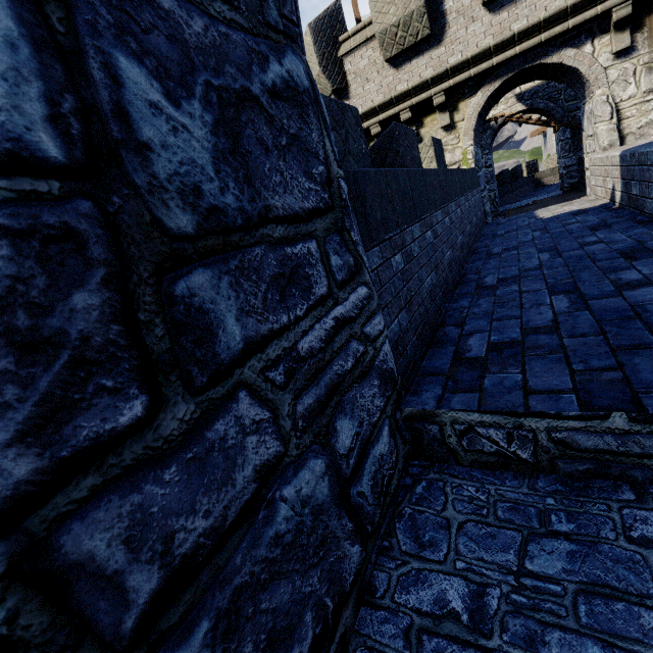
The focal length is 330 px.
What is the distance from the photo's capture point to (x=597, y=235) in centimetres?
518

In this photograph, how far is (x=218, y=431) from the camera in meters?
1.06

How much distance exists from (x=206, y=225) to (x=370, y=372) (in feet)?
4.36

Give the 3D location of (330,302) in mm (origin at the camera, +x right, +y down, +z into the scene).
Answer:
(19, -128, 1742)

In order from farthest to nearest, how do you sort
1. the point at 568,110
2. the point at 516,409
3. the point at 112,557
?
the point at 568,110 > the point at 516,409 > the point at 112,557

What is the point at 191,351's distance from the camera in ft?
3.33

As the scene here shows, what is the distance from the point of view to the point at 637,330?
2.39m

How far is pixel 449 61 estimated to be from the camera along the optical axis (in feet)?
29.1

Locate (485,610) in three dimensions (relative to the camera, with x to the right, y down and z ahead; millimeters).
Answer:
(733, 1312, 1508)

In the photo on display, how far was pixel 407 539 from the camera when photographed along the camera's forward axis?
6.36ft

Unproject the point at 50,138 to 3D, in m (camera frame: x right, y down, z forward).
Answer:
(-0.65, -0.44, 0.77)

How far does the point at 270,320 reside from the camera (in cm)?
134

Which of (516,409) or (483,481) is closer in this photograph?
(516,409)

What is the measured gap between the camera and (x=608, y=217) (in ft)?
19.9

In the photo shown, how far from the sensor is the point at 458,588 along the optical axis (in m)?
1.62

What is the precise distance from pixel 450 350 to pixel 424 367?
34cm

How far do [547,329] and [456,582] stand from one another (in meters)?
2.17

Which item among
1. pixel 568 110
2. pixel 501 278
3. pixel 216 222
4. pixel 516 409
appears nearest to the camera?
pixel 216 222

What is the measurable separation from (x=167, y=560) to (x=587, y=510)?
6.82ft

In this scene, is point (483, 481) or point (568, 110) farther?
point (568, 110)

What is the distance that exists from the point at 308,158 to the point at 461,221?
5256 millimetres

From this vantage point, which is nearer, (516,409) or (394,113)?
(516,409)

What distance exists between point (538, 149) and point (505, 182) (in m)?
59.4
